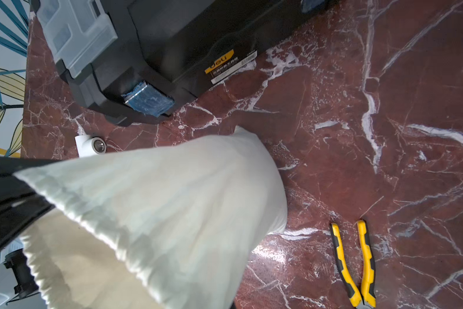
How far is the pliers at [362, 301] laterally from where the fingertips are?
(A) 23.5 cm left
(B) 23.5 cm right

(B)

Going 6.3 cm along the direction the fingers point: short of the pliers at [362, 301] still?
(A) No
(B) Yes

(B)

